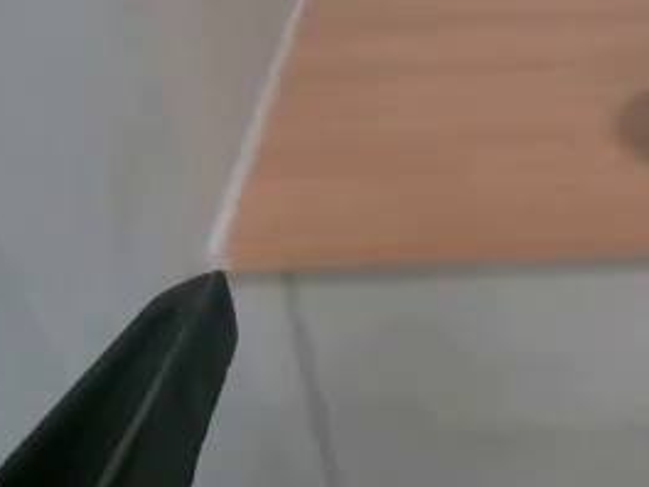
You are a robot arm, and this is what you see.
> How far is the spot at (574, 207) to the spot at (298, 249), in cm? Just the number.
17.4
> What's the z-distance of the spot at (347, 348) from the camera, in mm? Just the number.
568
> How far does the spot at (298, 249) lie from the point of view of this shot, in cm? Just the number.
50.0
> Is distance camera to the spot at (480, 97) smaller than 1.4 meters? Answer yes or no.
Yes.
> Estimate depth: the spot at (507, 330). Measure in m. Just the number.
0.542
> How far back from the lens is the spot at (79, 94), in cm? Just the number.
39.1
